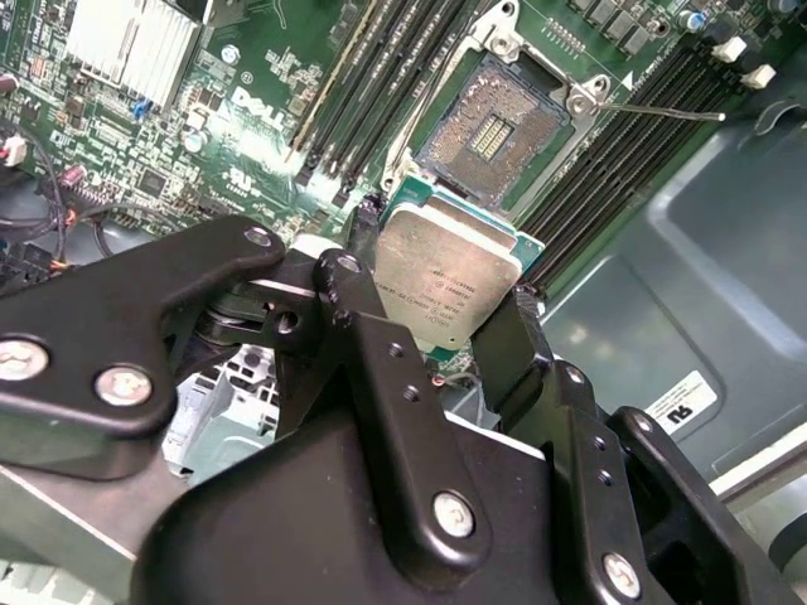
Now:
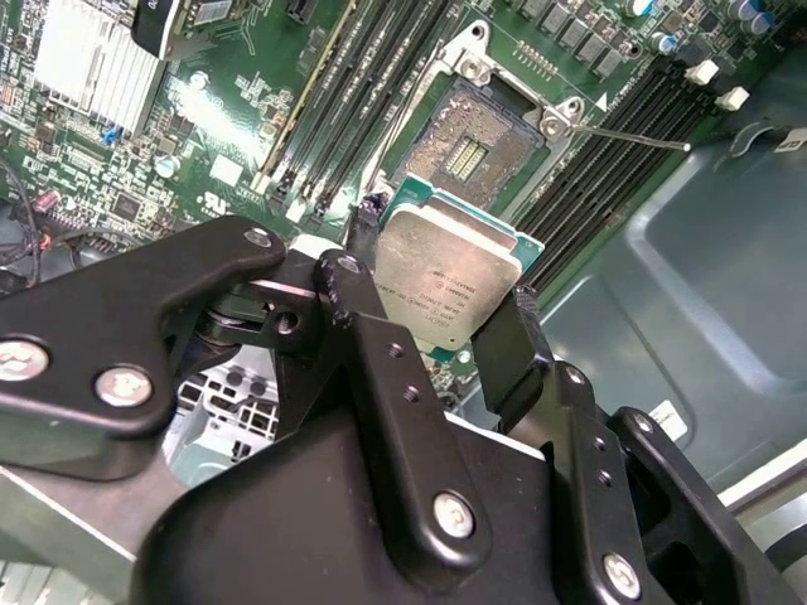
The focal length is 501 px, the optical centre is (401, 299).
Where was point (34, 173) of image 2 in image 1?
[61, 147]
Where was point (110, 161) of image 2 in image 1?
[137, 136]
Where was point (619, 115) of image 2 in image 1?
[644, 93]
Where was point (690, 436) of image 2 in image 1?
[719, 404]
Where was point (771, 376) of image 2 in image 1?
[802, 343]
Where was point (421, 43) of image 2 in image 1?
[452, 19]
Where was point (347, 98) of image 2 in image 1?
[376, 74]
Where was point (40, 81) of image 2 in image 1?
[72, 53]
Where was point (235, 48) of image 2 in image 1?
[266, 22]
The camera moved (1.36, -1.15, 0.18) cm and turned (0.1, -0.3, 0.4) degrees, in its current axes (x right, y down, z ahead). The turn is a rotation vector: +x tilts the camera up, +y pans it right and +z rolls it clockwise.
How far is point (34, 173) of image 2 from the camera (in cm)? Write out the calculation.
Match in image 1: (61, 147)
Lens distortion: small
Corrected for the turn = (61, 147) rotated by (-0.1, 0.3, -0.4) degrees = (64, 151)
Parallax in x = 64 - 34 = 30 px
Pixels from centre = 64 - 401 = -337 px
Depth = (focal length * move right - pixels from centre * move ahead) / parallax = (501 * 1.36 - (-337) * 0.18) / 30 = (681.36 - (-60.66)) / 30 = 742.02 / 30 = 24.7 cm
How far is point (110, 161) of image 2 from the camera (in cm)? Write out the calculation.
Match in image 1: (137, 136)
Lens distortion: small
Corrected for the turn = (137, 136) rotated by (-0.1, 0.3, -0.4) degrees = (139, 139)
Parallax in x = 139 - 110 = 29 px
Pixels from centre = 139 - 401 = -262 px
Depth = (focal length * move right - pixels from centre * move ahead) / parallax = (501 * 1.36 - (-262) * 0.18) / 29 = (681.36 - (-47.16)) / 29 = 728.52 / 29 = 25.1 cm
